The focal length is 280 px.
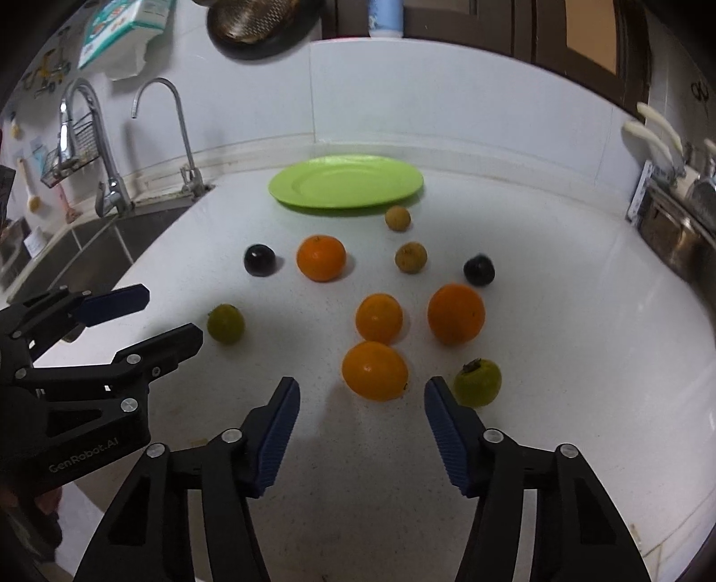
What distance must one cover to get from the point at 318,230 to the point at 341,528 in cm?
27.1

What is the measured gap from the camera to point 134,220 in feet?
1.46

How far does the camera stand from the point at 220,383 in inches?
6.39

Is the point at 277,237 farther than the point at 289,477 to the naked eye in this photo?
Yes

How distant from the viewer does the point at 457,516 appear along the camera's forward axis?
106 millimetres

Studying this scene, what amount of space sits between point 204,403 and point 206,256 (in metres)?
0.18

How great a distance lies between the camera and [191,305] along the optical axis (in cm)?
21.3

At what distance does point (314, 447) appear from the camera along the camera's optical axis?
0.14 metres

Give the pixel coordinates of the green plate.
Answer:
(346, 180)

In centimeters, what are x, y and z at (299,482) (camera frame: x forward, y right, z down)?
(12.2, -3.3, 9.2)

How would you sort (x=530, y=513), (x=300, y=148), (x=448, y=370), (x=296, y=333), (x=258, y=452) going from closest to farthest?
1. (x=258, y=452)
2. (x=530, y=513)
3. (x=448, y=370)
4. (x=296, y=333)
5. (x=300, y=148)

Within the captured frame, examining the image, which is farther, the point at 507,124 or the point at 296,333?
the point at 507,124

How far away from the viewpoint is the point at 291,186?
1.170ft

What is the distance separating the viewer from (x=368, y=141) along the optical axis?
1.401 ft

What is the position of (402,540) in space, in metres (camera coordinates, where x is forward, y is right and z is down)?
(0.100, 0.020, 0.115)

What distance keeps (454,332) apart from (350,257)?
5.06 inches

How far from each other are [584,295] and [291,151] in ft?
1.68

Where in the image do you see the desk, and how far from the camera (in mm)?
[560, 358], 170 mm

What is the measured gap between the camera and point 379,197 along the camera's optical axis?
0.33 meters
